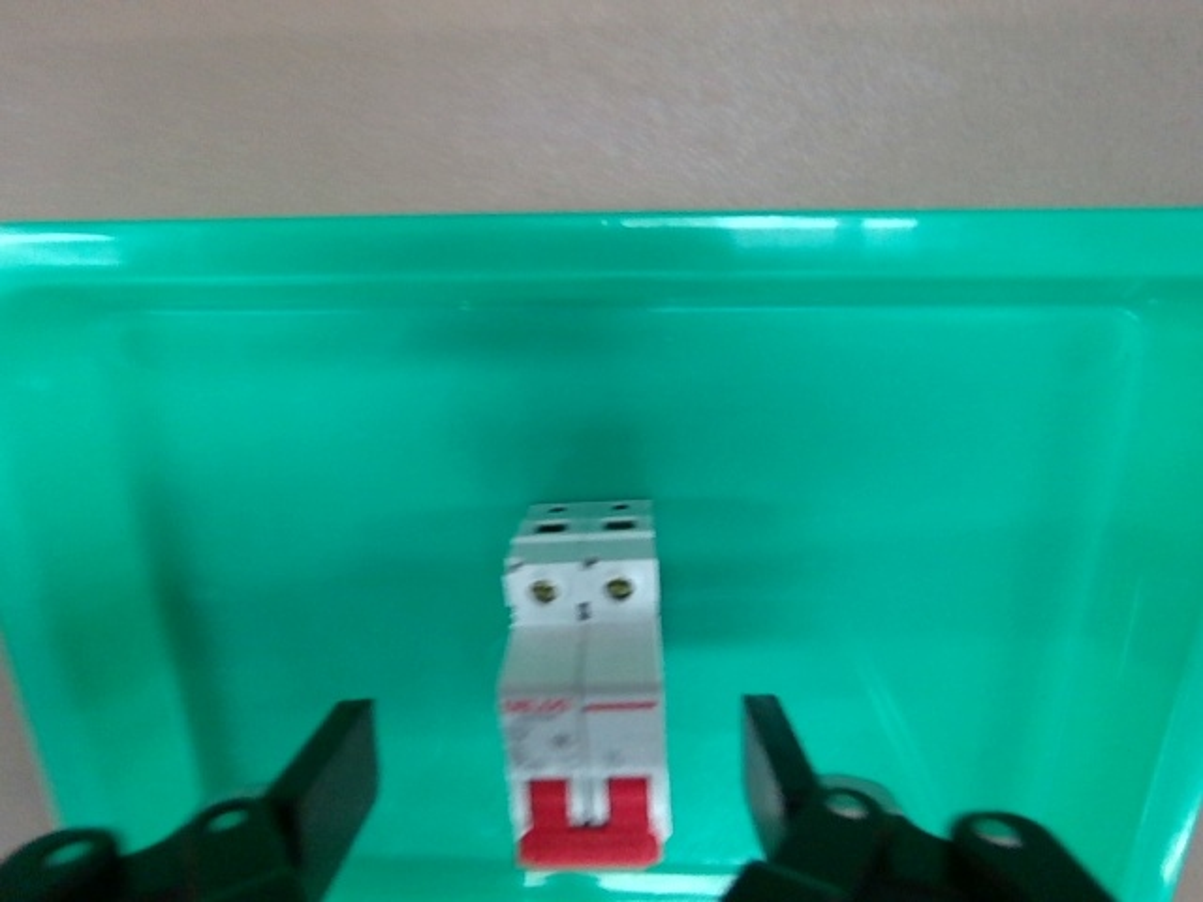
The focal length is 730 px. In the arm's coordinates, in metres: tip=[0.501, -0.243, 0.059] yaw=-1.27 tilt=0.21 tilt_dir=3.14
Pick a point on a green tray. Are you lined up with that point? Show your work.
Green tray: at (908, 433)
Going straight down, the gripper lands at: (558, 718)
Error right in the picture ≈ 0.091 m
Error up in the picture ≈ 0.050 m
Picture right, in the arm's axes = (cos(yaw), sin(yaw)) = (cos(-1.27), sin(-1.27)) = (0.296, -0.955)
Picture up, in the arm's axes = (-sin(yaw), cos(yaw)) = (0.955, 0.296)
Move = error right * picture right + error up * picture up = 0.091 * (0.296, -0.955) + 0.050 * (0.955, 0.296) = (0.075, -0.072) m
Target = tip + move = (0.501, -0.243) + (0.075, -0.072) = (0.576, -0.315) m
Length of the move = sqrt(0.075^2 + (-0.072)^2) = 0.104 m
Lined up (within 0.02 m)? 0.104 >= 0.02, so no
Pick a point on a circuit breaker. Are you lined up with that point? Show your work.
Circuit breaker: at (583, 671)
Going straight down, the gripper lands at: (558, 718)
Error right in the picture ≈ 0.006 m
Error up in the picture ≈ 0.013 m
Picture right, in the arm's axes = (cos(yaw), sin(yaw)) = (cos(-1.27), sin(-1.27)) = (0.296, -0.955)
Picture up, in the arm's axes = (-sin(yaw), cos(yaw)) = (0.955, 0.296)
Move = error right * picture right + error up * picture up = 0.006 * (0.296, -0.955) + 0.013 * (0.955, 0.296) = (0.014, -0.002) m
Target = tip + move = (0.501, -0.243) + (0.014, -0.002) = (0.515, -0.245) m
Length of the move = sqrt(0.014^2 + (-0.002)^2) = 0.014 m
Lined up (within 0.02 m)? 0.014 < 0.02, so yes
